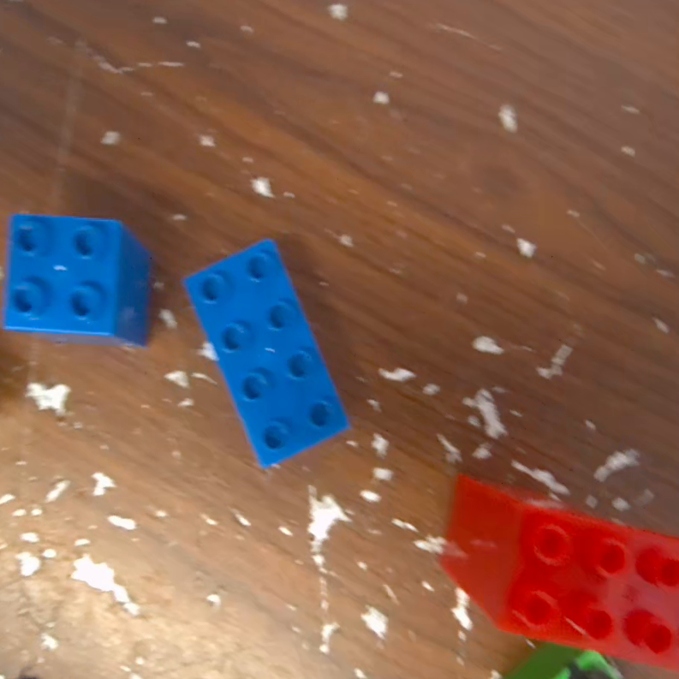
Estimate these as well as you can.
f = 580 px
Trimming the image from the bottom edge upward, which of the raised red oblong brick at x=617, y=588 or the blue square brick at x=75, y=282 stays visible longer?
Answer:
the blue square brick
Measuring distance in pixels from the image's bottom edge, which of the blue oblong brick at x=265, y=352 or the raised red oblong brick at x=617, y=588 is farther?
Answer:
the blue oblong brick
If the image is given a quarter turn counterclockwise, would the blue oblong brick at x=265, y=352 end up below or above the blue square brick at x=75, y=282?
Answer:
above
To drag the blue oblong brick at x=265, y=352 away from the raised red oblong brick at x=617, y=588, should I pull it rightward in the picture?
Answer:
no
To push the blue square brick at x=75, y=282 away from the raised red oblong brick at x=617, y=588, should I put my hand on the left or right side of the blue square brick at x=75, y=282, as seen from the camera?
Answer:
right
